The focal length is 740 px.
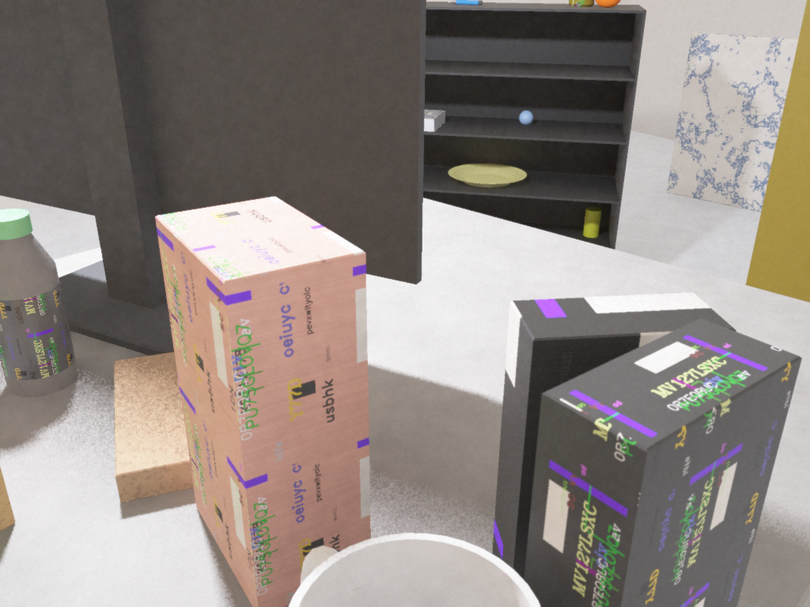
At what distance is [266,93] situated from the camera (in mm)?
558

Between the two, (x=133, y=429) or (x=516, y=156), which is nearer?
(x=133, y=429)

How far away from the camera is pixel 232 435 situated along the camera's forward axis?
13.20 inches

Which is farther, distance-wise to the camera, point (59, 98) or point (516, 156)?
point (516, 156)

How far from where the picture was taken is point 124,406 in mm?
506

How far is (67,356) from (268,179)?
20.3 centimetres

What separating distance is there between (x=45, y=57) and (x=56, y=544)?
0.44 metres

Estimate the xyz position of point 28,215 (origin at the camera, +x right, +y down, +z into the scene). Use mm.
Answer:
(-265, -62, 523)

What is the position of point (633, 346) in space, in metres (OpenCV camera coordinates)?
(0.095, 0.018, 0.309)

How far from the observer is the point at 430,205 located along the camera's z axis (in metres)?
0.99

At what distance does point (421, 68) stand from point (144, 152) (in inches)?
10.54

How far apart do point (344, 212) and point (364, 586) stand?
34.3cm

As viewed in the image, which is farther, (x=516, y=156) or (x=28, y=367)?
(x=516, y=156)

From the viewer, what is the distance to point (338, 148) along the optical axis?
21.49 inches

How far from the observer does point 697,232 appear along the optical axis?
2753 millimetres

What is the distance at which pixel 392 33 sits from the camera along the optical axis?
0.49 meters

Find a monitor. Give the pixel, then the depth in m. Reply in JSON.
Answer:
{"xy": [211, 130], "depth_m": 0.597}

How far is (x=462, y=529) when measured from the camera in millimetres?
429
